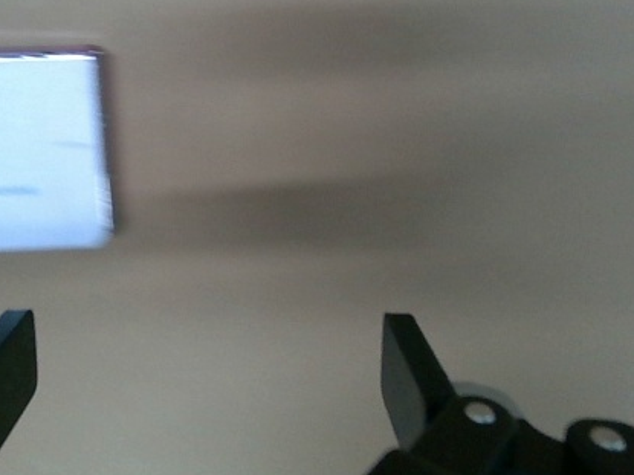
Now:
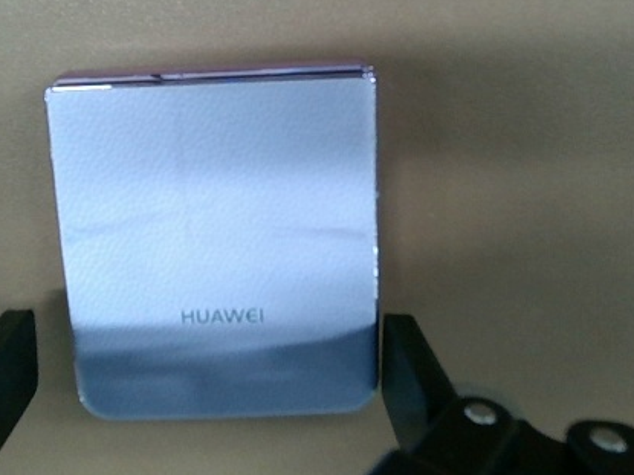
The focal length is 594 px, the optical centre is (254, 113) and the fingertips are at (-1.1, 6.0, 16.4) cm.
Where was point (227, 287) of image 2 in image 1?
[16, 174]
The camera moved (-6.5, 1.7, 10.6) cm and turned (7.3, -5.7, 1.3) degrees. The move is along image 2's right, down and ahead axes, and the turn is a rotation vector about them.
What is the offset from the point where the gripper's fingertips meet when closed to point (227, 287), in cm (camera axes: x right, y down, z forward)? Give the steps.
Same point in image 1: (16, 174)
Lens distortion: small
Corrected for the turn = (16, 174) rotated by (-7.3, 5.7, -1.3) degrees = (80, 253)
Disparity in x = 80 - 227 = -147 px
Pixels from centre = 80 - 254 = -174 px
Depth = (focal length × move right - pixels from centre × move ahead) / disparity = (594 × (-6.5) - (-174) × 10.6) / (-147) = (-3861 - (-1844.4)) / (-147) = -2016.6 / (-147) = 13.7 cm
Right of the camera = (x - centre x) × depth / focal length = (227 - 254) × 13.7 / 594 = -0.6 cm
Down from the camera = (y - centre y) × depth / focal length = (287 - 113) × 13.7 / 594 = 4.0 cm
Offset = (right, down, depth) - fingertips = (-0.6, 4.0, 13.7) - (-1.1, 6.0, 16.4) = (0.5, -2.0, -2.7) cm
If I closed now, would that point be between the fingertips? no
